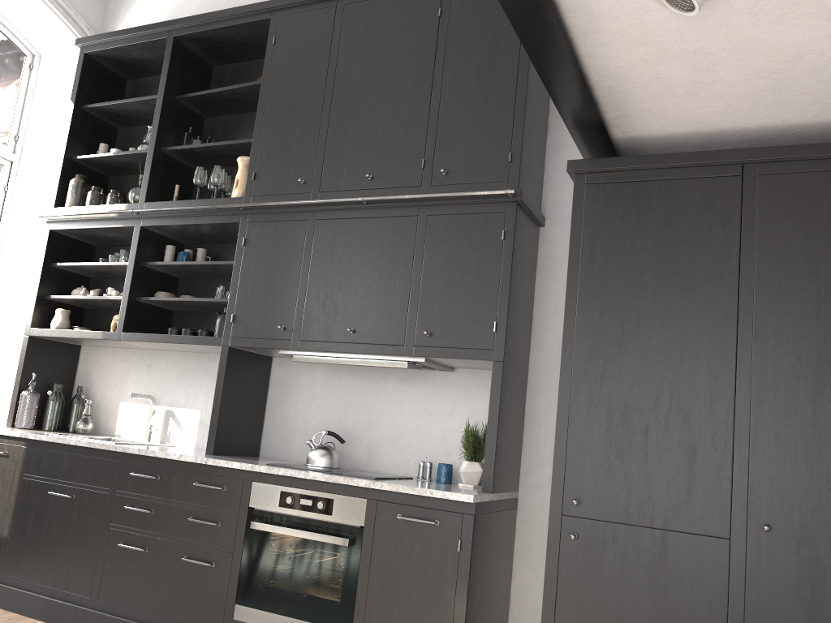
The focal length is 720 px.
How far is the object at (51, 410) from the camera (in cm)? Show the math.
Edges: (57, 383), (50, 431)
Actual size ≈ 30.8 cm
Apparent size = √((57 − 50)² + (431 − 383)²) = 49 px
Distance = focal length × actual size / apparent size = 720 × 30.8 / 49 = 452.6 cm
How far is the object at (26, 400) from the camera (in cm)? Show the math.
Edges: (34, 372), (23, 429)
Actual size ≈ 35.9 cm
Apparent size = √((34 − 23)² + (429 − 372)²) = 58 px
Distance = focal length × actual size / apparent size = 720 × 35.9 / 58 = 445.7 cm
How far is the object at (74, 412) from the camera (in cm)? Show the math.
Edges: (82, 386), (68, 431)
Actual size ≈ 31.1 cm
Apparent size = √((82 − 68)² + (431 − 386)²) = 47 px
Distance = focal length × actual size / apparent size = 720 × 31.1 / 47 = 476.4 cm
